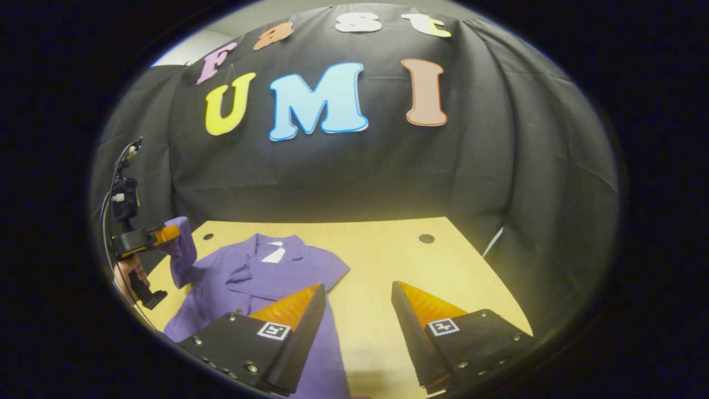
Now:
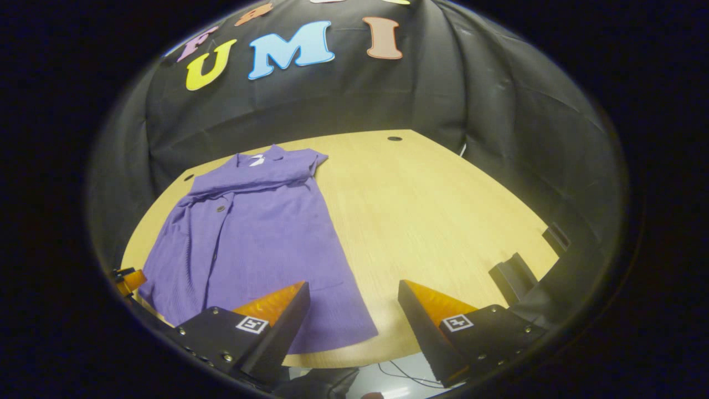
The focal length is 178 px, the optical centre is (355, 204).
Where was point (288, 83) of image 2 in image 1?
[314, 155]
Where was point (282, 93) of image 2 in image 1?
[306, 166]
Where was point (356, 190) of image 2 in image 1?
[369, 332]
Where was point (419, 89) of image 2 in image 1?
[462, 169]
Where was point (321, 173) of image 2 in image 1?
[338, 297]
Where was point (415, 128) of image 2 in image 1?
[449, 216]
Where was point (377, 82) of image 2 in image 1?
[416, 160]
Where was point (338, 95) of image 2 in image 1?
[370, 176]
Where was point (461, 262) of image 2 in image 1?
out of view
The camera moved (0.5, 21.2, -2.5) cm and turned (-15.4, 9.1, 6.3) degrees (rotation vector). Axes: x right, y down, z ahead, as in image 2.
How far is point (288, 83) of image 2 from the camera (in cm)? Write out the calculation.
Same point in image 1: (314, 155)
Lens distortion: too large to triangulate
Depth by eye ≈ 48.5 cm
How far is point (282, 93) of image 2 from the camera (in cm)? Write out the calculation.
Same point in image 1: (306, 166)
Lens distortion: too large to triangulate
Depth by eye ≈ 50.7 cm
